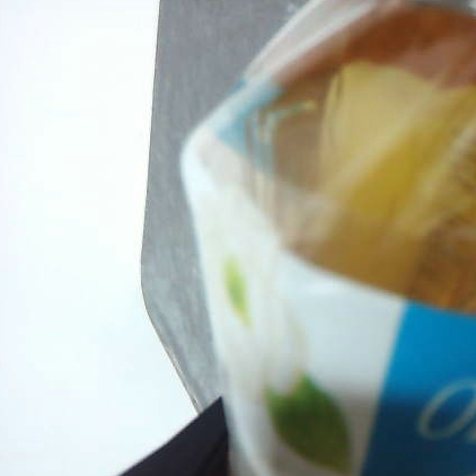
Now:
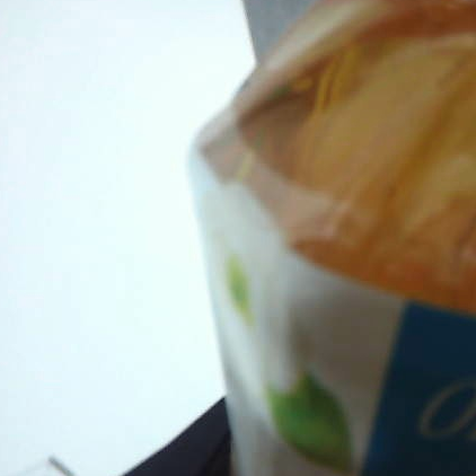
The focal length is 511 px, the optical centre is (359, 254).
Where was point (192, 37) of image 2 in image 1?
[93, 11]
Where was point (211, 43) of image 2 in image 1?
[112, 24]
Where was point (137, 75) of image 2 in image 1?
[16, 27]
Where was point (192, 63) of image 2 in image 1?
[84, 37]
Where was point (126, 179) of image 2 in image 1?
out of view
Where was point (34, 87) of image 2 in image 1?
out of view
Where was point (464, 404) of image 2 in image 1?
on the gripper
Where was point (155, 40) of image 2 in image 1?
out of view
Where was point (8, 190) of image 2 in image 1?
out of view
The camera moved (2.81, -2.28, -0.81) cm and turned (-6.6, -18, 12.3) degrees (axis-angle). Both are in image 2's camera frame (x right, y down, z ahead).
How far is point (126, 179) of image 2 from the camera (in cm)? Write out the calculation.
Match in image 1: out of view, so can't triangulate
Depth by eye ≈ 57.0 cm
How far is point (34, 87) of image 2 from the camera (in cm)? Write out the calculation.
Match in image 1: out of view, so can't triangulate
Depth by eye ≈ 47.2 cm
